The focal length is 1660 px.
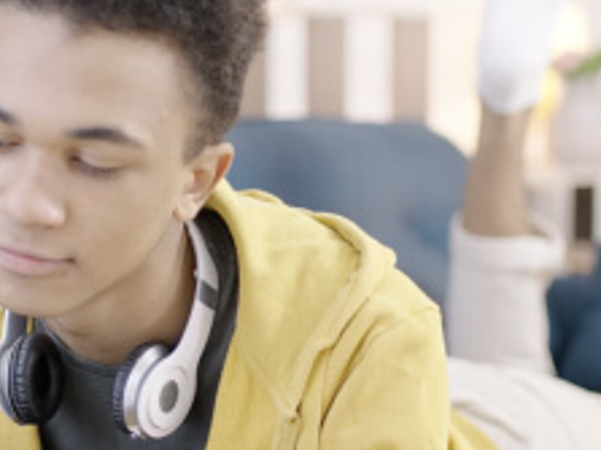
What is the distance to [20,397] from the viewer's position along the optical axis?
1176mm

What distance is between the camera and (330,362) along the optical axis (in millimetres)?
1191

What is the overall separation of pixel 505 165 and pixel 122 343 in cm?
112

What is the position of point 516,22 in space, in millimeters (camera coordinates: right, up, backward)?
(286, 268, -2234)

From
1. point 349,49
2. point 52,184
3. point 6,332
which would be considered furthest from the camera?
point 349,49

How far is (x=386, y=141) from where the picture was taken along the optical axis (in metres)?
2.46

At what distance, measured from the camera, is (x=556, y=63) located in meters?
4.11

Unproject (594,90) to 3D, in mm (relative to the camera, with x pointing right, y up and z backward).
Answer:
(712, 327, -4093)

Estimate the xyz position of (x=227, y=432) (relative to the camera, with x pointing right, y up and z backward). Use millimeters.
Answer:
(-53, -150, -1197)

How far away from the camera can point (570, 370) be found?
2.55m

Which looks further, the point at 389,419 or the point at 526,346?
the point at 526,346

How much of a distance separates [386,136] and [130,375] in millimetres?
1392

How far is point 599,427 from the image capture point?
1978 millimetres

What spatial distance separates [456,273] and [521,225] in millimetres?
109

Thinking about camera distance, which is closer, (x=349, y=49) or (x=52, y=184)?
(x=52, y=184)

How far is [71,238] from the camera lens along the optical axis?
3.40 feet

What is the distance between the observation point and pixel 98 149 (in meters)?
1.02

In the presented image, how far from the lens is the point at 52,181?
3.33 feet

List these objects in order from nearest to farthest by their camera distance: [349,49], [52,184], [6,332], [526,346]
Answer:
[52,184] → [6,332] → [526,346] → [349,49]

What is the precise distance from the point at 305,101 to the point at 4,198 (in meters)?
2.99

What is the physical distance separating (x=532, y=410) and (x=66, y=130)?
100 cm

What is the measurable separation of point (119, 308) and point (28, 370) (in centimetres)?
8

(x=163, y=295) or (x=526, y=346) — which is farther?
(x=526, y=346)
